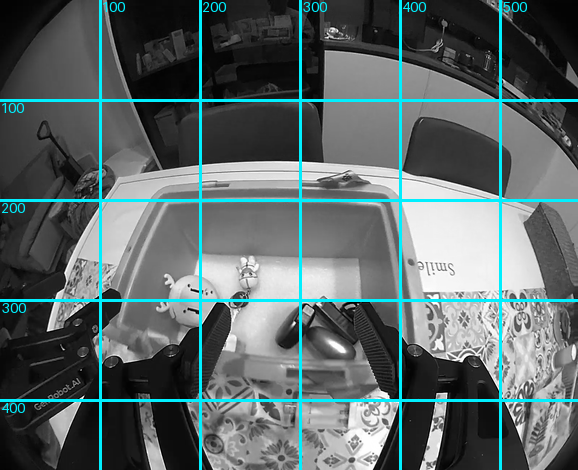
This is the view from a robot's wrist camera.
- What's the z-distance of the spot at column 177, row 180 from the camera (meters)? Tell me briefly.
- Estimated at 0.481 metres.
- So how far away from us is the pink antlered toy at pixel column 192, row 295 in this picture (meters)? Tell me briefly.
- It's 0.255 metres away.
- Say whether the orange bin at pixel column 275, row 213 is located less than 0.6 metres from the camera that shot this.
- Yes.
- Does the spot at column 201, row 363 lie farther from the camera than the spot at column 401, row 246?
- No.
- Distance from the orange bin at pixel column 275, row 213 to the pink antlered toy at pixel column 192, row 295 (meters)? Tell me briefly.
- Estimated: 0.144 metres.
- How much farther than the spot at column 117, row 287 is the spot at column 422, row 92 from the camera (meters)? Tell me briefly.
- My estimate is 0.397 metres.
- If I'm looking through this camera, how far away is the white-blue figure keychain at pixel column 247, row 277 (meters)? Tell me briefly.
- Roughly 0.291 metres.
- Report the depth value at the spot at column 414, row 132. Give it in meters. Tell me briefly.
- The depth is 0.405 metres.
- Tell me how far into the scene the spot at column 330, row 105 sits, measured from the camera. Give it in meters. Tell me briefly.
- Roughly 0.672 metres from the viewpoint.
